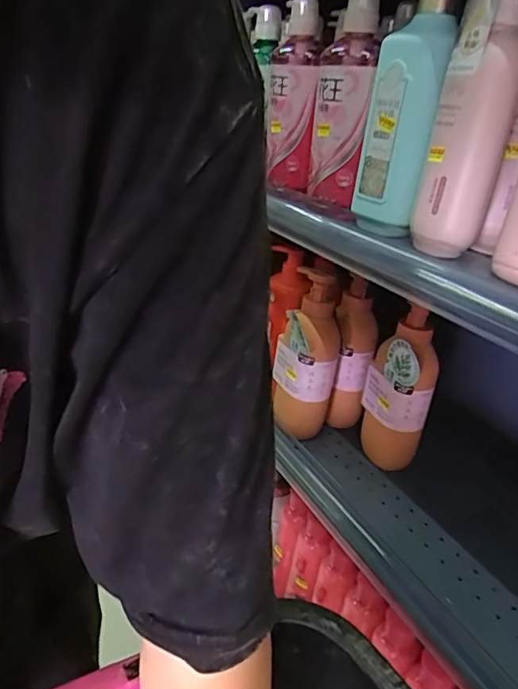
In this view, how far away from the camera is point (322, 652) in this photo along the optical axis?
38.5 cm

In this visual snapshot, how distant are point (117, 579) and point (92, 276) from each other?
157 millimetres

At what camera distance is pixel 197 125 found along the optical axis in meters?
0.168

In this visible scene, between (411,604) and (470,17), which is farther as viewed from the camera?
(411,604)

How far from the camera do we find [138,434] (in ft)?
0.691

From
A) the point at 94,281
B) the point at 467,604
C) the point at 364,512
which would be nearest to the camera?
the point at 94,281

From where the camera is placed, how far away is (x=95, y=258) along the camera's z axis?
177 mm

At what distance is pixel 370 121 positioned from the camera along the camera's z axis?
50.7 cm

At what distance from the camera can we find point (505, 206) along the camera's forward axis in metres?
0.439

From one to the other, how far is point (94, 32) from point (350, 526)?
1.980 feet

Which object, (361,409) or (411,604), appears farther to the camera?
(361,409)

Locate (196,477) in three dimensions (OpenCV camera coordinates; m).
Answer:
(-0.028, 0.059, 0.226)

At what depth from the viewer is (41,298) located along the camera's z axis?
0.182 meters

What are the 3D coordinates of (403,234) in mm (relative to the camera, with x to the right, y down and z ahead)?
(140, -107, 498)

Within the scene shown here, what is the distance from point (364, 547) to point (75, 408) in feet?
1.650

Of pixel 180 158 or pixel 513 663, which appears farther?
pixel 513 663

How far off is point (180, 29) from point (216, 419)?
0.475ft

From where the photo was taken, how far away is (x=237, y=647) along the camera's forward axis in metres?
0.246

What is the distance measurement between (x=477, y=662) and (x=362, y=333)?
1.299 feet

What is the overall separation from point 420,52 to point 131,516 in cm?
44.9

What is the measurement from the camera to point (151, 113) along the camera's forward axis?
0.162m

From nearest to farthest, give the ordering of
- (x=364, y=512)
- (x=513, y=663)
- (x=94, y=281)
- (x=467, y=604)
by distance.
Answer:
1. (x=94, y=281)
2. (x=513, y=663)
3. (x=467, y=604)
4. (x=364, y=512)

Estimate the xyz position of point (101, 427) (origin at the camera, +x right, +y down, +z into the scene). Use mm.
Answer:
(-69, 36, 224)
